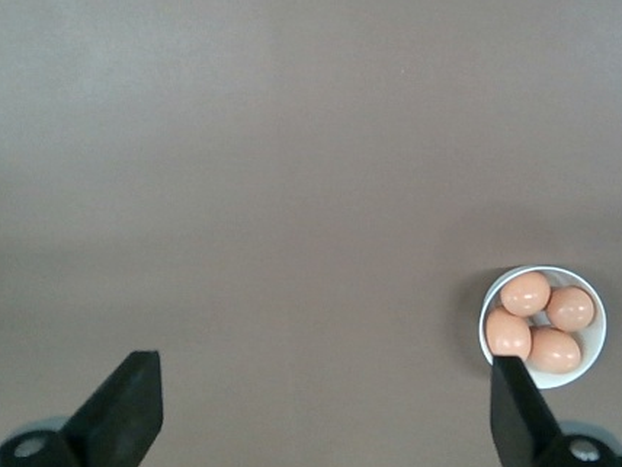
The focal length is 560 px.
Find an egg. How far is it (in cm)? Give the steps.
Pixel: (570, 309)
Edge pixels: (547, 309), (593, 309)
Size in the image = 593 − 547 = 46 px
Real size ≈ 4.1 cm
Distance from the camera = focal length × real size / size in the image = 560 × 4.1 / 46 = 49.9 cm
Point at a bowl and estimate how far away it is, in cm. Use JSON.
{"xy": [589, 338], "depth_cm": 52.8}
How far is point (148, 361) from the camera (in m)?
0.147
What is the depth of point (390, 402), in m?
0.579
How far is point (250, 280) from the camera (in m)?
0.569
